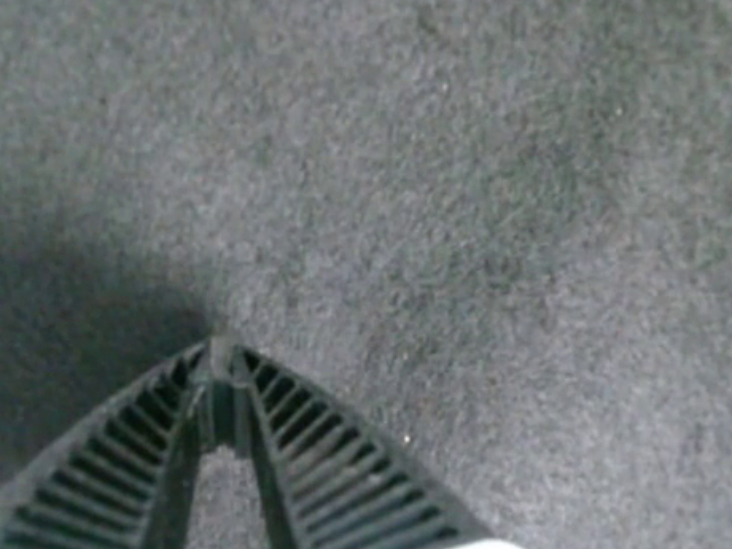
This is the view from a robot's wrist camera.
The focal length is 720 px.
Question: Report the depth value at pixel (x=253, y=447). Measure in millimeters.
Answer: about 111 millimeters

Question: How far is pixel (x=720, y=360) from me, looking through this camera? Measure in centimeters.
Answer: about 16.8 centimeters

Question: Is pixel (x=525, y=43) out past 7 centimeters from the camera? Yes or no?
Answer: yes

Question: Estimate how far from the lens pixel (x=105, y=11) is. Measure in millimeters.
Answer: about 138 millimeters

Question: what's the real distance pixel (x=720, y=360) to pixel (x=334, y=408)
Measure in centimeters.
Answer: about 10.4 centimeters

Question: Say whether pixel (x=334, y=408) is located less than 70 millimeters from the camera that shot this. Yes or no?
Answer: no

